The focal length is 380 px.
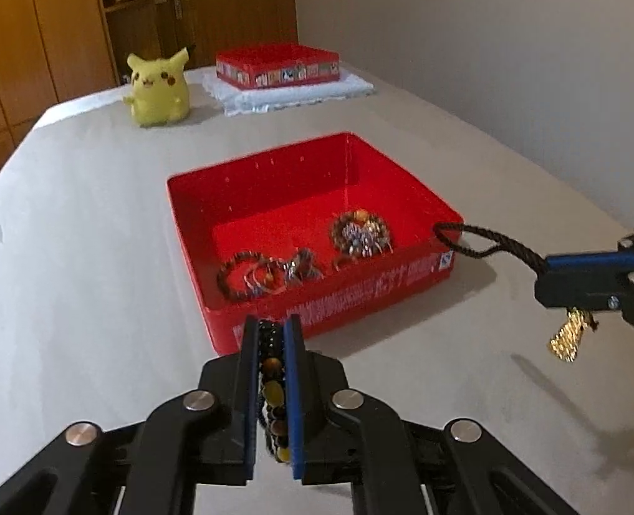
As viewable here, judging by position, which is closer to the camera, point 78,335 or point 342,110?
point 78,335

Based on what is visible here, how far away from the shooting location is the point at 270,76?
2.523 ft

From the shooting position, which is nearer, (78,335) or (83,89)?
(78,335)

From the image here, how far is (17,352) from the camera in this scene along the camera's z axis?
0.968 ft

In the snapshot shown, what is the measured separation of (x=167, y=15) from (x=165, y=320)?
2.601 meters

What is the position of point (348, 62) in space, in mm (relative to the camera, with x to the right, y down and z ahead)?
(211, -1129, 2021)

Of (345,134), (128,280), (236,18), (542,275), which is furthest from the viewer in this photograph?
(236,18)

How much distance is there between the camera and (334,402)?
82 millimetres

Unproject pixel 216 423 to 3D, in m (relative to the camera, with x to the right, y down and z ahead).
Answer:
(-0.021, 0.037, 0.077)

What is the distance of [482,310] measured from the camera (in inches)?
13.62

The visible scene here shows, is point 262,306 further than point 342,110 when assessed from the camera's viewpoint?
No

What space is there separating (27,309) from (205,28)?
263.0cm

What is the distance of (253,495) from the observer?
22.4cm

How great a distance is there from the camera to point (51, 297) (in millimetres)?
357

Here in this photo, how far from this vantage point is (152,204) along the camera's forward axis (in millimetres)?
491

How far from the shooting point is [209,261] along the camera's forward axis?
400 millimetres

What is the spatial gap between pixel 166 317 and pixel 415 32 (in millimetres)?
1571

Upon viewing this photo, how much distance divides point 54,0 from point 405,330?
224.8 cm

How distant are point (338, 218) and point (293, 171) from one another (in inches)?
3.79

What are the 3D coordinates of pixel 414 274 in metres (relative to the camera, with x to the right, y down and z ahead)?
(0.090, 0.017, 0.346)

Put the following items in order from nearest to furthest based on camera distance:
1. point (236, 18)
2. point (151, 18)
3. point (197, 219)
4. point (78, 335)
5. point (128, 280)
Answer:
point (78, 335) → point (128, 280) → point (197, 219) → point (151, 18) → point (236, 18)

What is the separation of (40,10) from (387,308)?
2.241 meters

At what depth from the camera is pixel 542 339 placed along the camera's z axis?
1.031 ft
